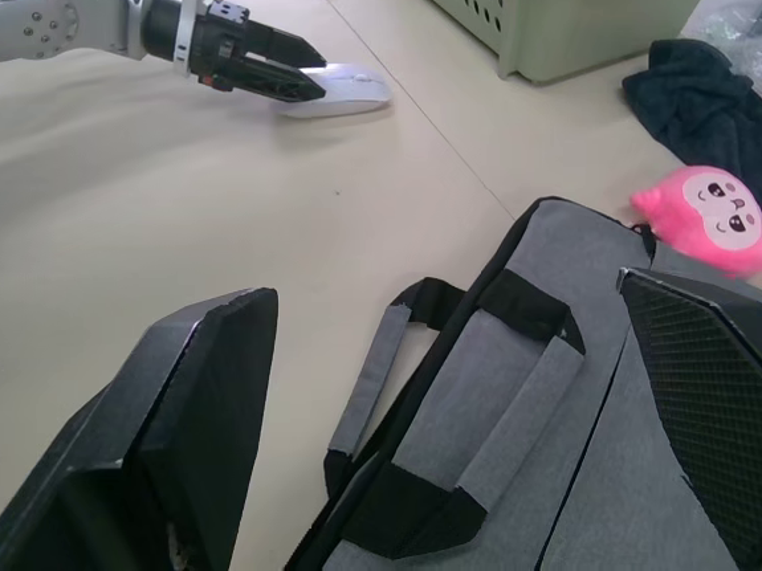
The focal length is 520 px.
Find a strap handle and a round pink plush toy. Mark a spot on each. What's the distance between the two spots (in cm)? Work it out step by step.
Strap handle: pixel (427, 302), depth ≈ 34.0 cm
Round pink plush toy: pixel (704, 212), depth ≈ 38.0 cm
Gap in the image plane ≈ 21.6 cm
Depth gap = 38.0 - 34.0 = 4.0 cm
Straight-line distance = sqrt(gap in the image plane^2 + depth gap^2) = sqrt(21.6^2 + 4.0^2) = 22.0 cm
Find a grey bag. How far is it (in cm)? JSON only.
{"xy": [521, 455], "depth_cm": 24.3}
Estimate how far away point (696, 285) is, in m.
0.09
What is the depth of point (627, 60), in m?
0.60
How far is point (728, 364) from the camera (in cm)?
7.0
